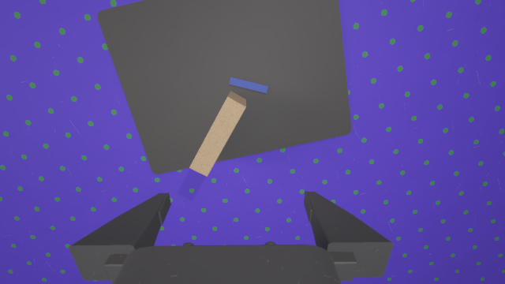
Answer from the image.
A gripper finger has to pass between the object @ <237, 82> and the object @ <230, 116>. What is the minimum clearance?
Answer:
approx. 10 millimetres
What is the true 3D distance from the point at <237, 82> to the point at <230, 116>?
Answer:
approx. 93 millimetres
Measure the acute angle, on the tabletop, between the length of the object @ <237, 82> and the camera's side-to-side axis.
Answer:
approx. 14°
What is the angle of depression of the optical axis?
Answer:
approx. 73°
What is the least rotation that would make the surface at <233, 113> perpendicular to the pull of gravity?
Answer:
approx. 0°
